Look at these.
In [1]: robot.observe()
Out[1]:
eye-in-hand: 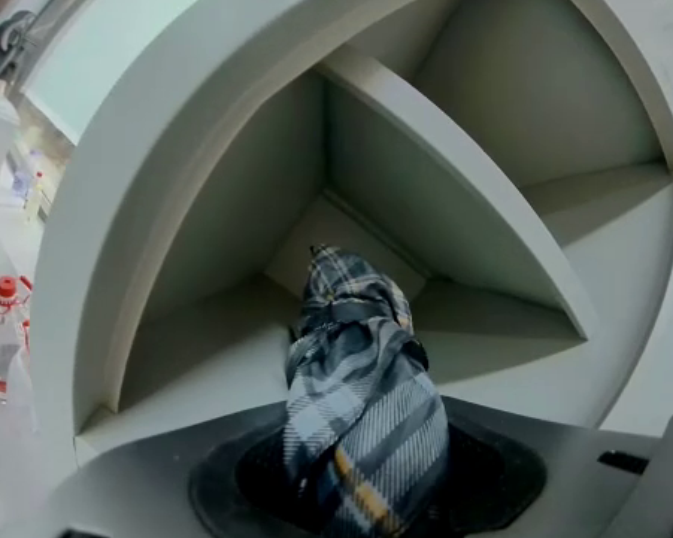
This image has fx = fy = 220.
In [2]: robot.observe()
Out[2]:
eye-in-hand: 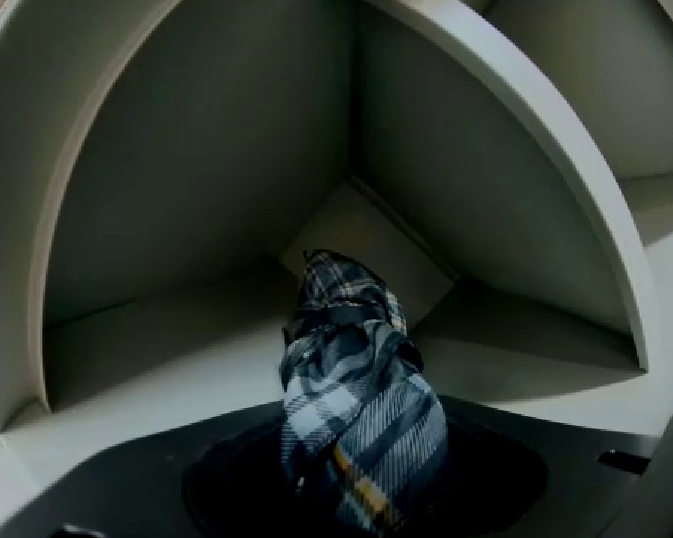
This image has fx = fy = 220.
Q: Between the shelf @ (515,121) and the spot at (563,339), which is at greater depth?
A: The spot at (563,339).
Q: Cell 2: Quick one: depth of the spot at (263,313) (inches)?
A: Around 9.7 inches.
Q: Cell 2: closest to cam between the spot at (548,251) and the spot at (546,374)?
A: The spot at (548,251).
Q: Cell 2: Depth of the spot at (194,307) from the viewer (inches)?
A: Around 6.7 inches.
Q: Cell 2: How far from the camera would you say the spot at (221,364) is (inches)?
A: Around 5.6 inches.
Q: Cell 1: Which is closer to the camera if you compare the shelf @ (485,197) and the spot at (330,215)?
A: The shelf @ (485,197).
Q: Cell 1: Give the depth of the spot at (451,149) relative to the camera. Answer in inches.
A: Around 3.8 inches.
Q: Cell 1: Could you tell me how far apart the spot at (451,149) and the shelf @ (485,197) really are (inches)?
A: Around 1.2 inches.
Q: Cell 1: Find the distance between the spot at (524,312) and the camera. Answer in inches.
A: Around 7.9 inches.
